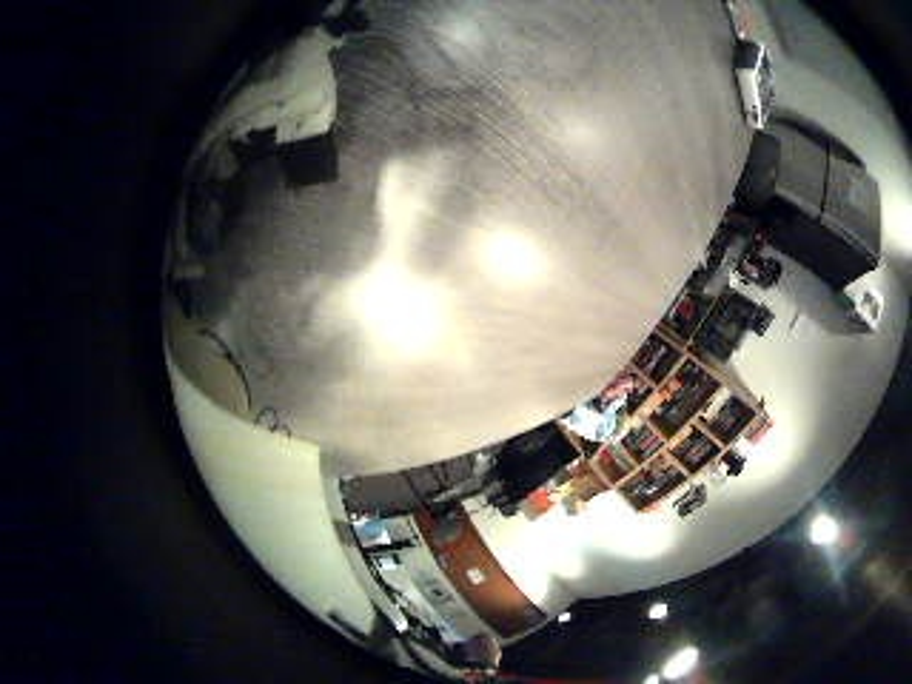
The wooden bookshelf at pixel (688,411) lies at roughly 1531 mm from the camera.
